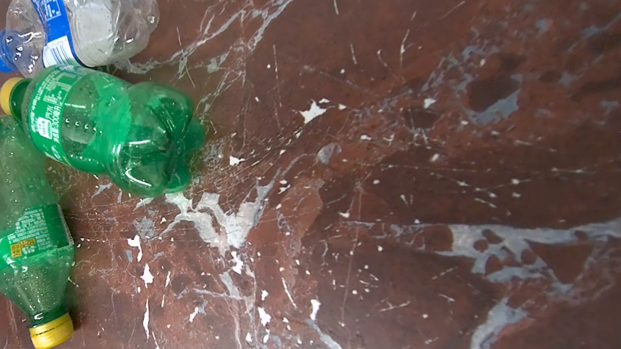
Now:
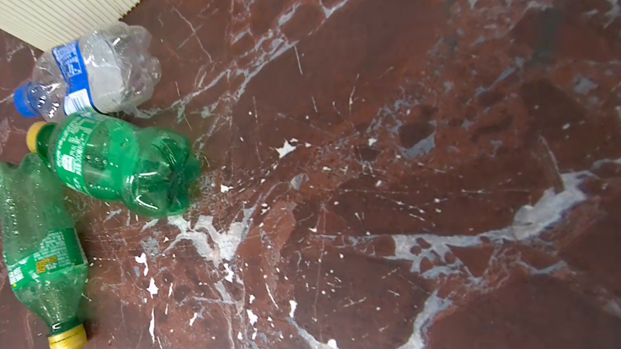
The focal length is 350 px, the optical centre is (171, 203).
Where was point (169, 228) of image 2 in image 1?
[167, 207]
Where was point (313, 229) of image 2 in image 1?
[345, 214]
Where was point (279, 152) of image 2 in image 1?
[304, 116]
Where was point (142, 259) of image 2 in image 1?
[136, 242]
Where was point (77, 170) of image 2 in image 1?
[55, 137]
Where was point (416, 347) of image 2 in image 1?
out of view
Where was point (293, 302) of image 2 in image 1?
[315, 302]
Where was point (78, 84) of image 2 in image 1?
[57, 30]
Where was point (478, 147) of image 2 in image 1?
[582, 110]
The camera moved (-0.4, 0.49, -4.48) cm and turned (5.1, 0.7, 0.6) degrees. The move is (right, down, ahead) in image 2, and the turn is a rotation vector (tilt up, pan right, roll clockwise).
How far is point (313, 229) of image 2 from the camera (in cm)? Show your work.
In image 1: (345, 214)
Lens distortion: small
Corrected for the turn = (345, 214) rotated by (-5.1, -0.7, -0.6) degrees = (341, 243)
Disparity in x = 341 - 313 = 28 px
Pixels from centre = 341 - 171 = 170 px
Depth = (focal length * move right - pixels from centre * move ahead) / disparity = (350 * (-0.4) - 170 * (-4.48)) / 28 = (-140 - (-761.6)) / 28 = 621.6 / 28 = 22.2 cm
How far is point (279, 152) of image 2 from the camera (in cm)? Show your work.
In image 1: (304, 116)
Lens distortion: small
Corrected for the turn = (304, 116) rotated by (-5.1, -0.7, -0.6) degrees = (296, 147)
Disparity in x = 296 - 279 = 17 px
Pixels from centre = 296 - 171 = 125 px
Depth = (focal length * move right - pixels from centre * move ahead) / disparity = (350 * (-0.4) - 125 * (-4.48)) / 17 = (-140 - (-560)) / 17 = 420 / 17 = 24.7 cm
